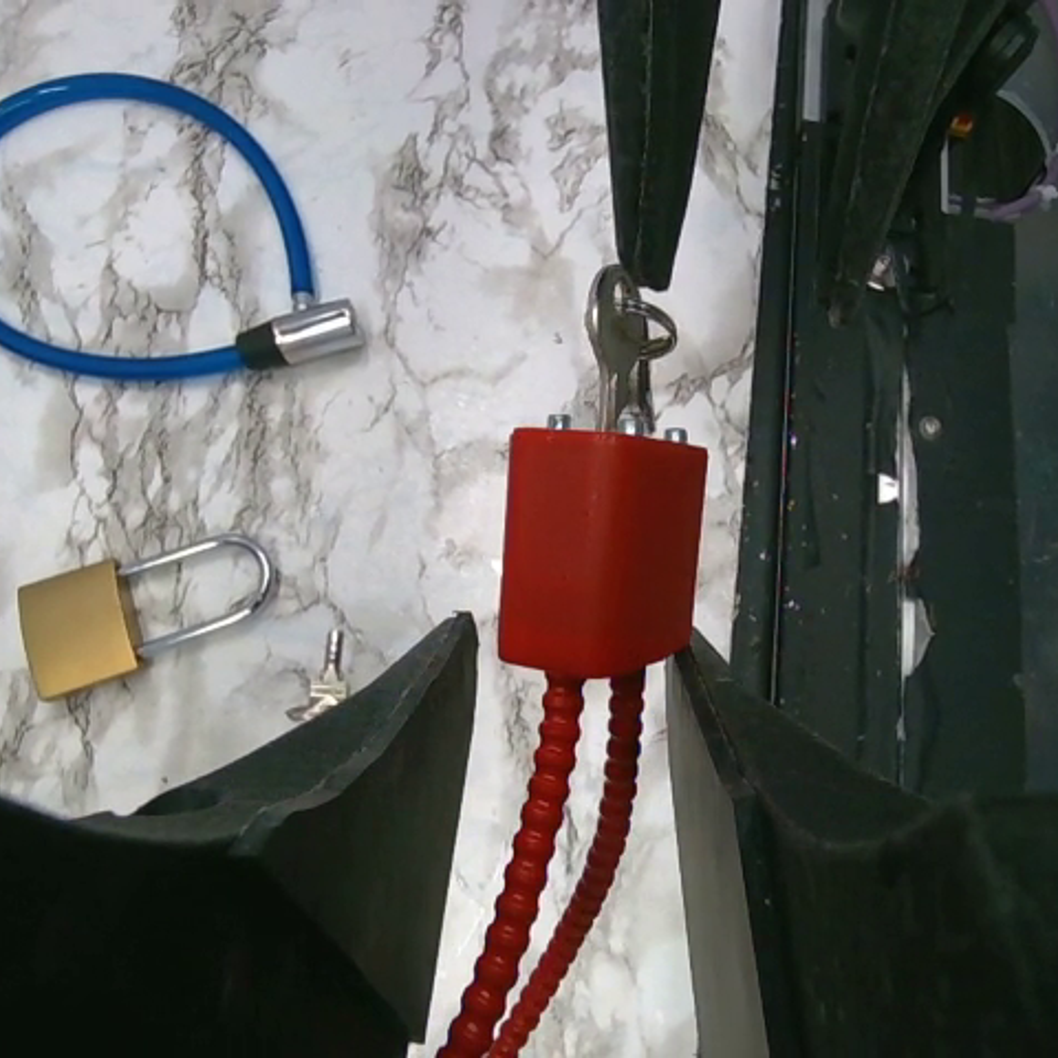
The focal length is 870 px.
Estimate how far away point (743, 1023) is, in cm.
7.5
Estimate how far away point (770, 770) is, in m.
0.085
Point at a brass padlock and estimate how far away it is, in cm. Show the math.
Location: (80, 622)
Edge pixels: (24, 647), (271, 565)
Size in the image = sqrt((271 - 24)^2 + (647 - 565)^2) = 260 px
Actual size ≈ 11.6 cm
Depth = focal length * actual size / size in the image = 870 * 11.6 / 260 = 38.8 cm
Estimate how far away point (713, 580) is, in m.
0.439
